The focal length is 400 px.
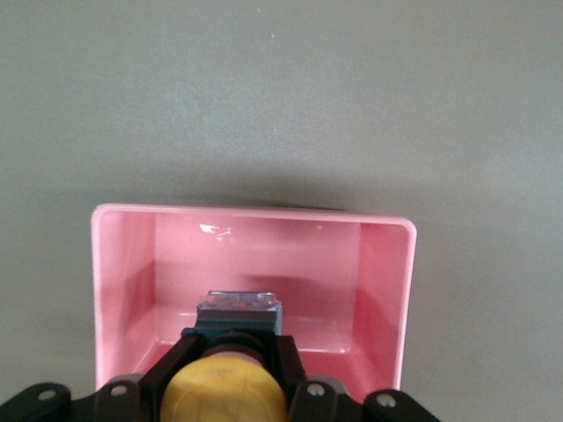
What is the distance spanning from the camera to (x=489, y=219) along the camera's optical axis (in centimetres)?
25.5

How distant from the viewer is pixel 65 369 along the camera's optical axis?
0.261 meters

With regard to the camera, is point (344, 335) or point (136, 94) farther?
point (344, 335)

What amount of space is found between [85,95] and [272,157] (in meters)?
0.119

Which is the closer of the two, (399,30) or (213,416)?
(213,416)

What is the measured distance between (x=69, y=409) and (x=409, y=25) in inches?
9.74

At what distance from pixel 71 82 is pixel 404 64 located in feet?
0.653

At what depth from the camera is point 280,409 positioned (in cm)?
11.9

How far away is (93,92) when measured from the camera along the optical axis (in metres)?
0.236

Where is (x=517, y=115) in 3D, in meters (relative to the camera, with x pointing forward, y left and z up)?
(0.246, -0.143, 0.058)

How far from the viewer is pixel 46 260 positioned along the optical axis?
0.819 ft

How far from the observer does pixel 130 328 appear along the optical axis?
213 millimetres

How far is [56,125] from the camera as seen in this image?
0.238m

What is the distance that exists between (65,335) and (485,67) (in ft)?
1.029

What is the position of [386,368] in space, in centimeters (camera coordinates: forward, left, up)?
(20.4, -5.3, -8.0)

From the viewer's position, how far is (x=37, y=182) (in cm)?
24.2

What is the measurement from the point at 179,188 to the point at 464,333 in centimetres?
20.6

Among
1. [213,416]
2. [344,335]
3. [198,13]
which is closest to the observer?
[213,416]

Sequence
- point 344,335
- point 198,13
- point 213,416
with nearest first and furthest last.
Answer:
1. point 213,416
2. point 198,13
3. point 344,335

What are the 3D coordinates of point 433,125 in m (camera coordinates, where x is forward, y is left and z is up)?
(0.246, -0.091, 0.052)

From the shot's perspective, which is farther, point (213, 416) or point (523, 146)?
point (523, 146)

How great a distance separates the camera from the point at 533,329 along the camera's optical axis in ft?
0.875

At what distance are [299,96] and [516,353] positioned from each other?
0.220 m
